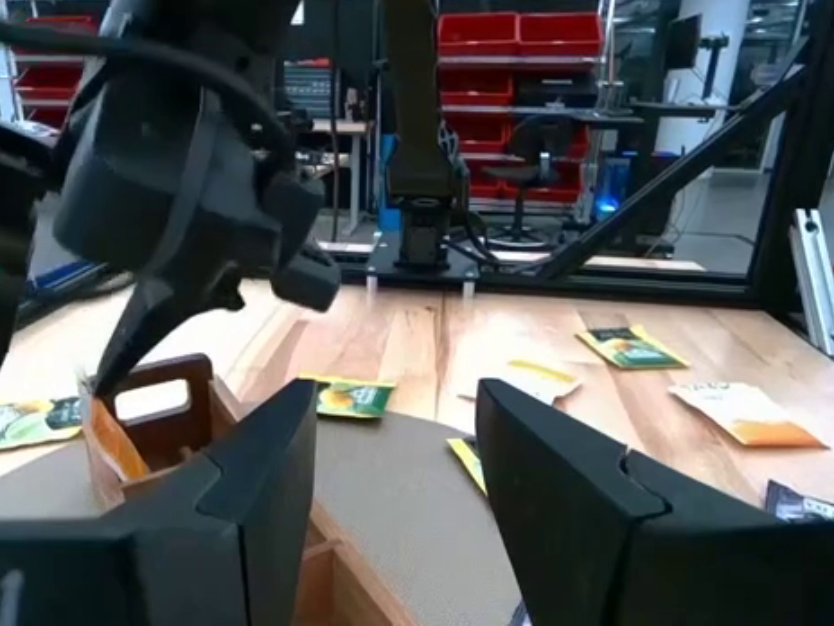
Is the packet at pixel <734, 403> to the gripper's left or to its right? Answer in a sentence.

In the photo, the packet at pixel <734, 403> is found to the right of the gripper.

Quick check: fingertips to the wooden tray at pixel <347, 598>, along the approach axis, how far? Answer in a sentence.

The wooden tray at pixel <347, 598> lies ahead of the gripper tips, along the gripper axis, by 4.0 centimeters.

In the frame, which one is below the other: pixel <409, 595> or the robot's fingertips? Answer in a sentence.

Pixel <409, 595> appears below the robot's fingertips in the frame.

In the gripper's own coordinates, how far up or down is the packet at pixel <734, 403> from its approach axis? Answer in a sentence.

For the arm to point straight at the packet at pixel <734, 403>, its up/down shift in the tool frame is 15.5 centimeters down.

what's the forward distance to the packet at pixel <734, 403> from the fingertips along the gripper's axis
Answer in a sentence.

The approach-axis offset between the TCP and the packet at pixel <734, 403> is 27.7 centimeters.

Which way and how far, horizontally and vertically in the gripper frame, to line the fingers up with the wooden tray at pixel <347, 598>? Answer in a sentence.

The alignment correction needed for the wooden tray at pixel <347, 598> in the end effector's frame is 1.0 centimeters left and 8.9 centimeters down.

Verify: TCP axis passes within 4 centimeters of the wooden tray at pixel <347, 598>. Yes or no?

No.

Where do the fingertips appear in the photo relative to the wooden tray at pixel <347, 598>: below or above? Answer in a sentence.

The fingertips appear above the wooden tray at pixel <347, 598> in the photo.

